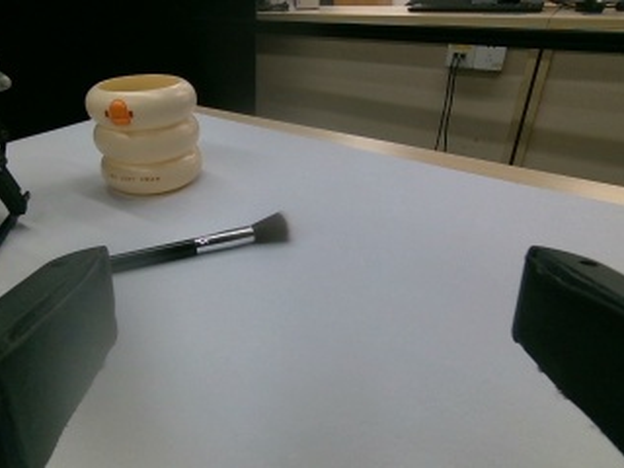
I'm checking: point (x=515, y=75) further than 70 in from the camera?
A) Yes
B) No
B
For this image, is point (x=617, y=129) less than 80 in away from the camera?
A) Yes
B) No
A
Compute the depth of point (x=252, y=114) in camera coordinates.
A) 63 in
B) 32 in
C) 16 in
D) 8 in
A
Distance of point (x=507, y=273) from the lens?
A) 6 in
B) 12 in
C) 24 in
B
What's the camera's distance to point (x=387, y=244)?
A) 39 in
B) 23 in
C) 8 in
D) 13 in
D
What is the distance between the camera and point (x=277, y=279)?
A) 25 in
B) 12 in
B
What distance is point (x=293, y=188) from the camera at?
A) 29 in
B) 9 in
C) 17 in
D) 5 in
C
